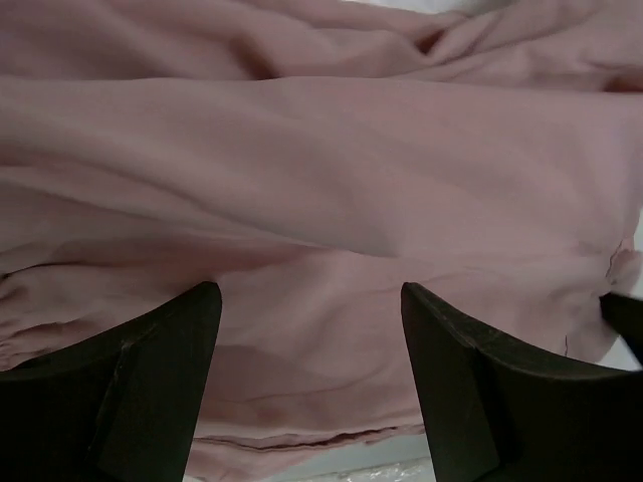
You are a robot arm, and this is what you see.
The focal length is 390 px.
Give me the range from the camera to the spot at [194, 277]. (Unit: m)
0.145m

How far from the spot at [510, 21] is the spot at [515, 341] in m?
0.149m

What's the spatial distance between the spot at [123, 17] and the spot at [408, 260] in m?
0.147m

